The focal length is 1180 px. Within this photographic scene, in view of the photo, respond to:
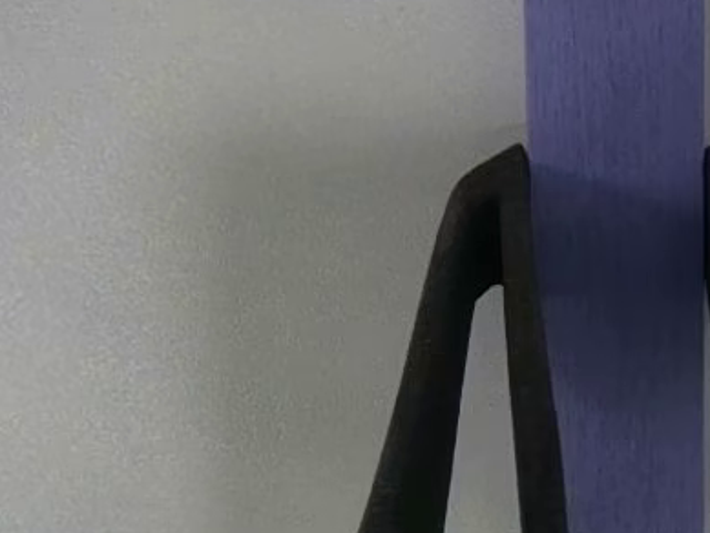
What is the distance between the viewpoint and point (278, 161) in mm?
129

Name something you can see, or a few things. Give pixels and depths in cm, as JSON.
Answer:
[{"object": "short purple strip", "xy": [612, 50], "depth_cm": 10.8}]

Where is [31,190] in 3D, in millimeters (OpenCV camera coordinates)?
(-34, -8, 135)

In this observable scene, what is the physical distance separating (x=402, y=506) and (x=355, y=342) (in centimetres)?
4.7

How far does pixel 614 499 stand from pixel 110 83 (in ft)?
0.227

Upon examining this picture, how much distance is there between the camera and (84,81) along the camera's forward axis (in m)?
0.132

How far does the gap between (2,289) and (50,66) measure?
0.025 meters

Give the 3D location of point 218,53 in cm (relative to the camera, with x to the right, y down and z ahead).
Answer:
(-1.4, -2.3, 12.9)

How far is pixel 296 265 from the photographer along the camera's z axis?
0.131 meters

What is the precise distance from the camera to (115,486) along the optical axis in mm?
139

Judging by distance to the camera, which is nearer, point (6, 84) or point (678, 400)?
point (678, 400)

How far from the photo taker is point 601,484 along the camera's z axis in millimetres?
116

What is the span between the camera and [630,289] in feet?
0.367

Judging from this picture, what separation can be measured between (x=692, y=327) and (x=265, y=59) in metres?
0.053

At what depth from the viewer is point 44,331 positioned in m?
0.138

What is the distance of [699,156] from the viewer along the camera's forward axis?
0.108 m
